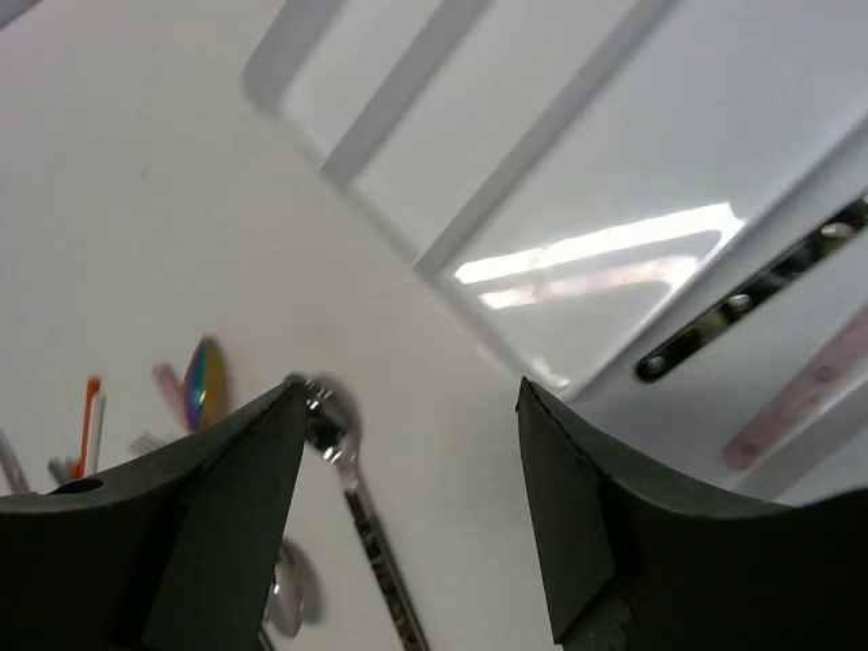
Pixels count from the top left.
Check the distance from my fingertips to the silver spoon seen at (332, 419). 0.182m
